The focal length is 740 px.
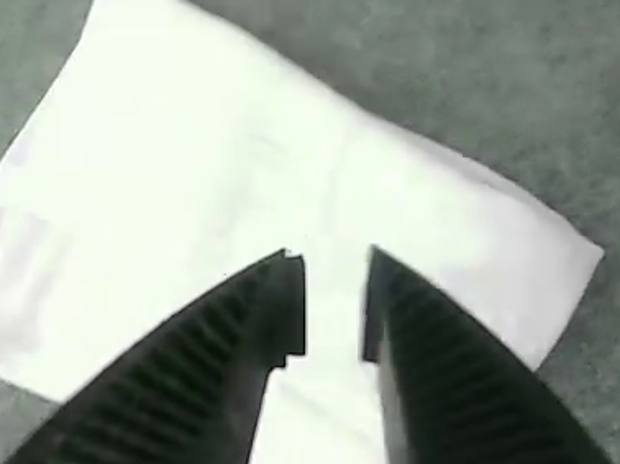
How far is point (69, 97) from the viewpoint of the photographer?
264mm

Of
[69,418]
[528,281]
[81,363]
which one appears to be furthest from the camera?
[81,363]

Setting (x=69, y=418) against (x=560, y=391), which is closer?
(x=69, y=418)

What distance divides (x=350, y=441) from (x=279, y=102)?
4.35 inches

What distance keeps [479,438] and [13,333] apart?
213mm

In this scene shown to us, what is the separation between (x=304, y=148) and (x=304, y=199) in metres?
0.02

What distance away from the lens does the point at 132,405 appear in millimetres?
96

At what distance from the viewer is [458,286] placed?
23.9 centimetres

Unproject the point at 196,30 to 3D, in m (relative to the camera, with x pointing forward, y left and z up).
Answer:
(0.249, 0.039, 0.068)

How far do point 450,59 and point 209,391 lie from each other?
0.18 meters

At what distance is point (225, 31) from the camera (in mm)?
248

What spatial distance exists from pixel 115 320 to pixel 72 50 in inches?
3.85

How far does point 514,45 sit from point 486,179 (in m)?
0.05

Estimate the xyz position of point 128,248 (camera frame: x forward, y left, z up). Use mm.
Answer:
(269, 64, -6)

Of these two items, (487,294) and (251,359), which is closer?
(251,359)

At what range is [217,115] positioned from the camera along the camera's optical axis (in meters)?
0.25

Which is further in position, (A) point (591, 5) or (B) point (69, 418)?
(A) point (591, 5)

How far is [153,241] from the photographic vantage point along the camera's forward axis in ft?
0.88

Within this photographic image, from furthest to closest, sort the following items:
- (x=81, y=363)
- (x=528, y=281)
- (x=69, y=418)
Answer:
(x=81, y=363) → (x=528, y=281) → (x=69, y=418)

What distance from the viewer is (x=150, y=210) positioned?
0.27 metres

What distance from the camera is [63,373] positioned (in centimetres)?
27.0

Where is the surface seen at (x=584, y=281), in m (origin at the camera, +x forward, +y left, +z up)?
(0.241, -0.090, -0.016)

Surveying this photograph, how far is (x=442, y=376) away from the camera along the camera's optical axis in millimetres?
104
